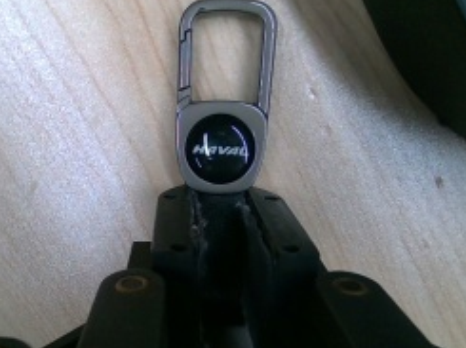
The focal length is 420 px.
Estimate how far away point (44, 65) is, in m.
0.097
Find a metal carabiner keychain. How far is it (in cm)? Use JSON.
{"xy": [223, 122], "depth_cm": 8.0}
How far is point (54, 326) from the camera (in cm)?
11.6
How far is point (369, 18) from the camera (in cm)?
9.3
